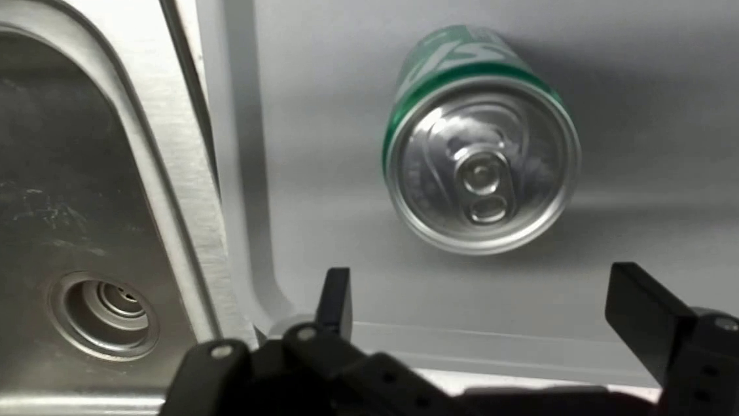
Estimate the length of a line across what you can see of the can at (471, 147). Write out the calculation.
Physical size ≈ 5.6 cm
Opposite edges: (402, 218), (539, 78)
Size in the image = √((539 - 402)² + (218 - 78)²) = 196 px
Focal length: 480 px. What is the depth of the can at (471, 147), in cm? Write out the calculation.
Depth = focal length · physical size / size in the image = 480 · 5.6 / 196 = 13.7 cm
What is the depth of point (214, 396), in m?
0.093
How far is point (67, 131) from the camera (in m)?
0.390
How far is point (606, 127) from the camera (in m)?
0.233
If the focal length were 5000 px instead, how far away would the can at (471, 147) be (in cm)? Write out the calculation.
Depth = focal length · physical size / size in the image = 5000 · 5.6 / 196 = 142.9 cm
